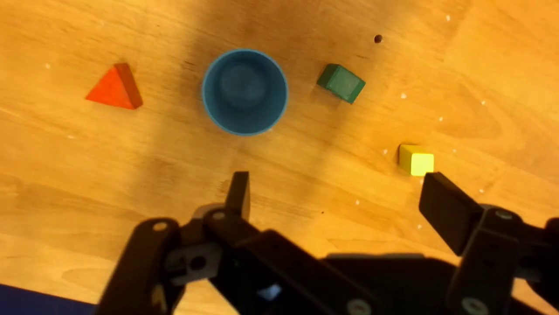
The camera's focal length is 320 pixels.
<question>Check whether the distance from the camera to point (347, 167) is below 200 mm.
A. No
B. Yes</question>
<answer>A</answer>
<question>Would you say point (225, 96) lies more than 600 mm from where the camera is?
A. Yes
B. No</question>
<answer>B</answer>
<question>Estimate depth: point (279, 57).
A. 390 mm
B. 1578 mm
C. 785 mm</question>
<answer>A</answer>
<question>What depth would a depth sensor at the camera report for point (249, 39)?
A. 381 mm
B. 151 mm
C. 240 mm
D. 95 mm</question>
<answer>A</answer>
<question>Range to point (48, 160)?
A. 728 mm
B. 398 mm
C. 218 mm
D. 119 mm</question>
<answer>B</answer>
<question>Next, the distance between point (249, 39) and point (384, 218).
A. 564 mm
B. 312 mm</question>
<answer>B</answer>
